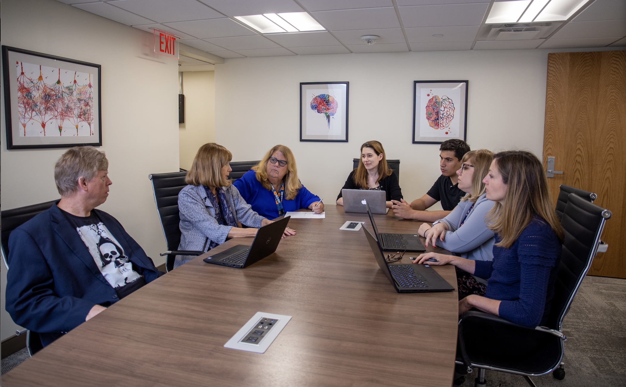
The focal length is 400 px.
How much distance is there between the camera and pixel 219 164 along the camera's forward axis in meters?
2.57

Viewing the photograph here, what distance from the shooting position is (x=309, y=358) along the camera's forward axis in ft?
3.53

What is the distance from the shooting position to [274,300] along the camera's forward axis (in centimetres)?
146

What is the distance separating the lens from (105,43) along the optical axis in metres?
3.37

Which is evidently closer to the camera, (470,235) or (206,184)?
(470,235)

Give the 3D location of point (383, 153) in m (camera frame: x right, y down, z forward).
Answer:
(0.65, -0.37, 3.68)

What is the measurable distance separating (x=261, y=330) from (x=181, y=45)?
3.92m

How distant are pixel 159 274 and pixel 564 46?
447 cm

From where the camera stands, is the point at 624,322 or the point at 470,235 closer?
the point at 470,235

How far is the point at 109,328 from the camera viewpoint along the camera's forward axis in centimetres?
123

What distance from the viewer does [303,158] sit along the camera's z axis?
512cm

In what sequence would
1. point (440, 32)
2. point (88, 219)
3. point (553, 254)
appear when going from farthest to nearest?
point (440, 32) > point (88, 219) > point (553, 254)

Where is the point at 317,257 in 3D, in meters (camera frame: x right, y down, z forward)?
(0.02, 0.32, 1.99)

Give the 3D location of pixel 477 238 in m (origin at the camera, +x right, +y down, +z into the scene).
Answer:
(0.83, 0.23, 2.02)

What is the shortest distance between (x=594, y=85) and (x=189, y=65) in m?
4.95

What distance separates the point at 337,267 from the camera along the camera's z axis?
184 cm

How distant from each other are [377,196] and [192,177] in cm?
139

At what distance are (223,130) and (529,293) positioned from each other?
4523 mm

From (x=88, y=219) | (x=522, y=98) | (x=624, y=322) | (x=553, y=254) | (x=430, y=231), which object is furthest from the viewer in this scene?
(x=522, y=98)

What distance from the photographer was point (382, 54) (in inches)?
186

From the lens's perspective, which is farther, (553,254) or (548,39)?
(548,39)

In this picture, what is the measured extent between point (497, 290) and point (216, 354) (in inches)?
47.3

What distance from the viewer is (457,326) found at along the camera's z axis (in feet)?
4.18
